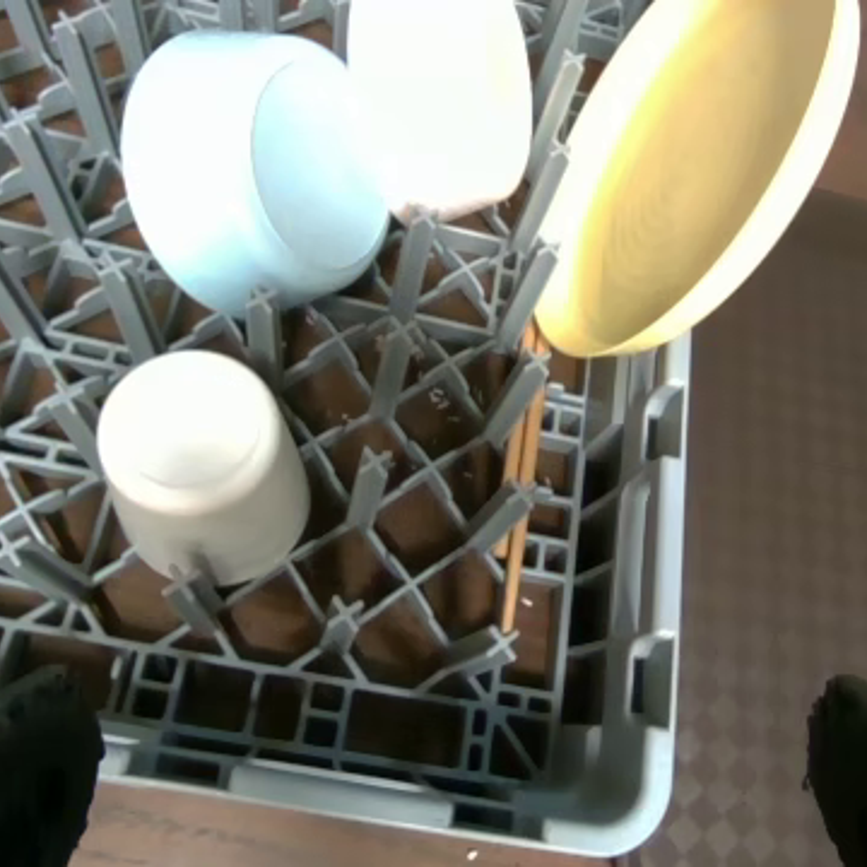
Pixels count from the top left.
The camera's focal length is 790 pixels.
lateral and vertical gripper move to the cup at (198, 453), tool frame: 80 mm left; 42 mm down
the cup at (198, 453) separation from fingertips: 173 mm
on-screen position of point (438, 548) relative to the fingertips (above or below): above
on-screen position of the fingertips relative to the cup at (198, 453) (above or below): below
